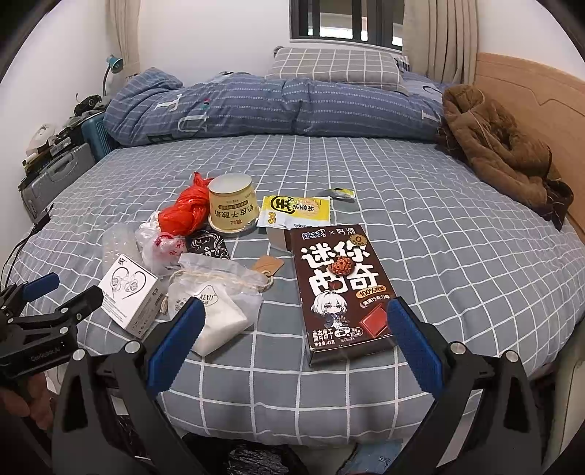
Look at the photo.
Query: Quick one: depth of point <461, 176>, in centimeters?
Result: That's 54 centimetres.
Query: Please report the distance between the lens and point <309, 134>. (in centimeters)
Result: I'd say 78 centimetres.
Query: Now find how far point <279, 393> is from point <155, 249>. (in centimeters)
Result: About 22 centimetres, straight-line.
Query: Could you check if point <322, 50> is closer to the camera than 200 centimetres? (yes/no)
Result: Yes.
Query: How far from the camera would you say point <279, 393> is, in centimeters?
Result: It's about 17 centimetres away.
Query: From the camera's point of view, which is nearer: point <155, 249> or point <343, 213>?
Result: I'd say point <155, 249>.
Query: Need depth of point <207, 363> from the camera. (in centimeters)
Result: Maybe 18 centimetres.
